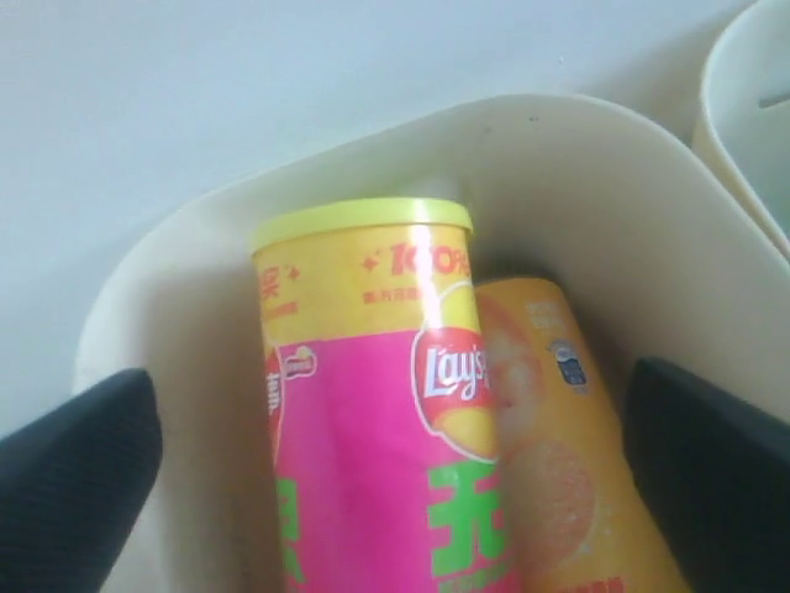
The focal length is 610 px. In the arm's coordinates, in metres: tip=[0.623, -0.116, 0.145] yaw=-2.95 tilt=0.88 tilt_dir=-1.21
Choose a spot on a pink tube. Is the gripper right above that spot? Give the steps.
Pink tube: pixel (359, 496)
Spot straight below the gripper: (428, 469)
Offset right in the image: about -0.016 m
Offset up in the image: about -0.006 m
Image right, in the arm's axes = (cos(yaw), sin(yaw)) = (cos(-2.95), sin(-2.95)) = (-0.982, -0.190)
Image up, in the arm's axes = (-sin(yaw), cos(yaw)) = (0.190, -0.982)
Move = offset right * image right + offset up * image up = -0.016 * (-0.982, -0.190) + (-0.006) * (0.190, -0.982) = (0.015, 0.009) m
Goal = tip + move = (0.623, -0.116) + (0.015, 0.009) = (0.638, -0.107) m
Length of the move = sqrt(0.015^2 + 0.009^2) = 0.017 m
Lined up (within 0.02 m)? 0.017 < 0.02, so yes
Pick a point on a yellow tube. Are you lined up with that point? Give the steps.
Yellow tube: pixel (556, 470)
Spot straight below the gripper: (428, 469)
Offset right in the image: about 0.034 m
Offset up in the image: about 0.010 m
Image right, in the arm's axes = (cos(yaw), sin(yaw)) = (cos(-2.95), sin(-2.95)) = (-0.982, -0.190)
Image up, in the arm's axes = (-sin(yaw), cos(yaw)) = (0.190, -0.982)
Move = offset right * image right + offset up * image up = 0.034 * (-0.982, -0.190) + 0.010 * (0.190, -0.982) = (-0.031, -0.016) m
Goal = tip + move = (0.623, -0.116) + (-0.031, -0.016) = (0.592, -0.132) m
Length of the move = sqrt((-0.031)^2 + (-0.016)^2) = 0.035 m
Lined up (within 0.02 m)? 0.035 >= 0.02, so no
